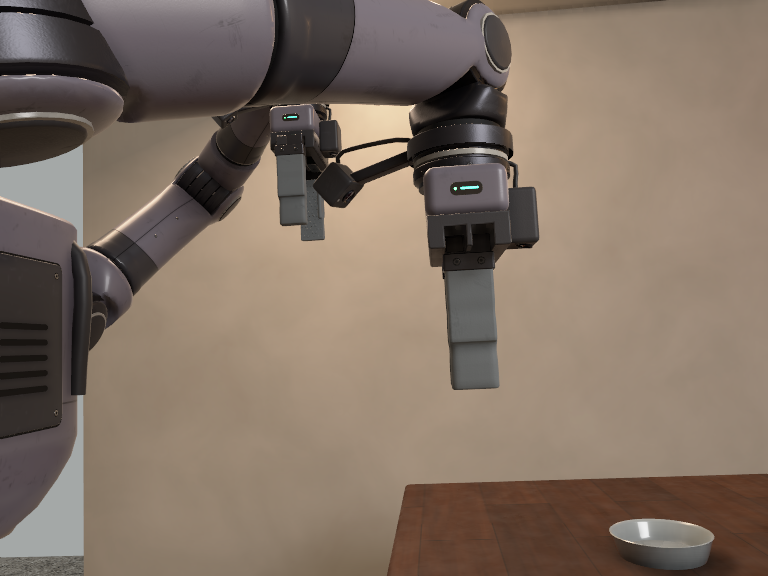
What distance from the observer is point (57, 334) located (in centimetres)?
58.0

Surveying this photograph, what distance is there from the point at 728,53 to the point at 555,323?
111.2 centimetres

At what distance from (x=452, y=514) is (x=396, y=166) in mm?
984

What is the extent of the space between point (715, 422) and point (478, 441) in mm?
777

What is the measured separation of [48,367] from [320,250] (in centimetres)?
168.1

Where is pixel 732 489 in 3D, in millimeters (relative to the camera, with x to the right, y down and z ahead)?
(741, 429, 1339)

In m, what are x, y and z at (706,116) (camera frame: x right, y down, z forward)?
(1.108, -0.589, 2.163)

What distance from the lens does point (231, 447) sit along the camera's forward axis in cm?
219.3

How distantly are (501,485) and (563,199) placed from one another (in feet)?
3.596

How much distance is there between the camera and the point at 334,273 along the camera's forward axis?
2.218 m

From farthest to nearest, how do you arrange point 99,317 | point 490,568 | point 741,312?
1. point 741,312
2. point 490,568
3. point 99,317

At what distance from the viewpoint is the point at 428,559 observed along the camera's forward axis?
3.251 ft

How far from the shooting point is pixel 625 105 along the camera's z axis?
2.189 metres

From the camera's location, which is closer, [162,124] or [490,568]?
[490,568]

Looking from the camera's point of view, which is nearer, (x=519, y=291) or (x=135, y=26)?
(x=135, y=26)

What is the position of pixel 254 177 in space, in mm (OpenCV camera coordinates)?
(-468, -399, 2273)

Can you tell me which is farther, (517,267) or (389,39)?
(517,267)

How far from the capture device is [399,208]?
2.221 meters

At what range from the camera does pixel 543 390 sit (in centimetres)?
212.5

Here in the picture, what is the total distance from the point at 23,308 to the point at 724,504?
1.258 m

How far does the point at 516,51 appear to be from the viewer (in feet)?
7.340

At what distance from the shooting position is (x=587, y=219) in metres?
2.164

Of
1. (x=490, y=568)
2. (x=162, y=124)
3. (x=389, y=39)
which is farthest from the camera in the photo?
(x=162, y=124)
